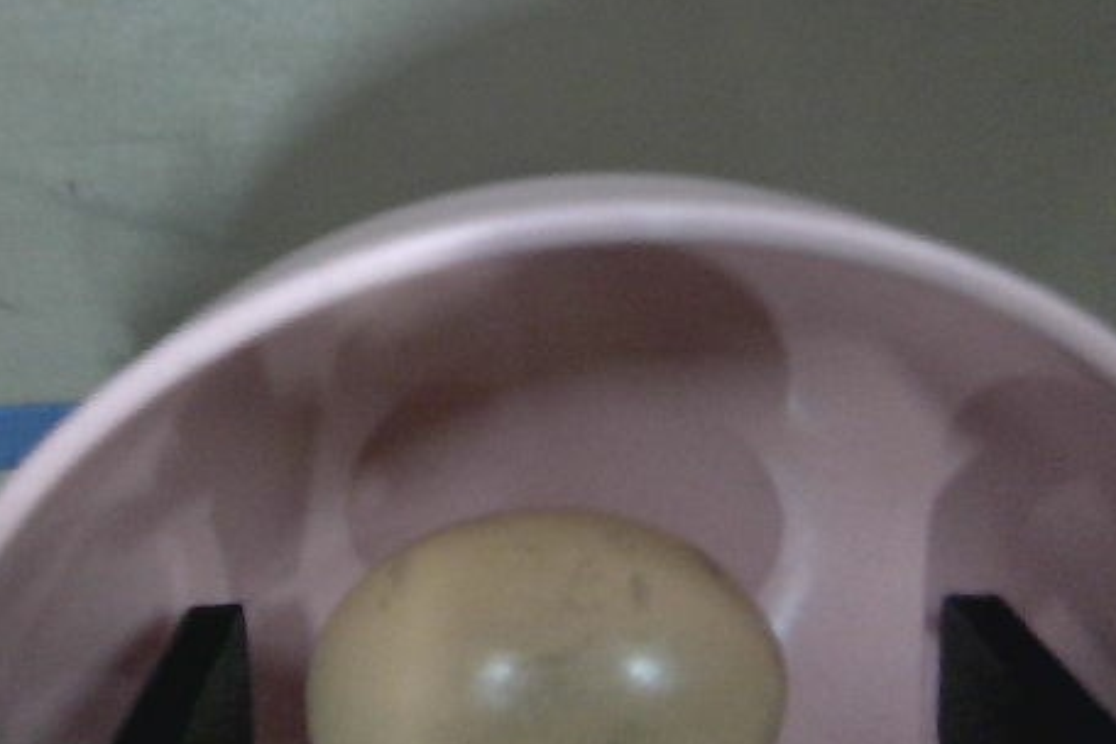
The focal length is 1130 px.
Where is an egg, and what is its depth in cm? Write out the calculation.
Location: (529, 657)
Endpoints: (314, 657), (779, 657)
Size in pixels = 779 - 314 = 465 px
True size: about 5.4 cm
Depth = focal length * true size / size in pixels = 1130 * 5.4 / 465 = 13.1 cm
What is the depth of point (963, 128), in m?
0.15
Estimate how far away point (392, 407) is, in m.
0.15
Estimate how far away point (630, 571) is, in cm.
12.7
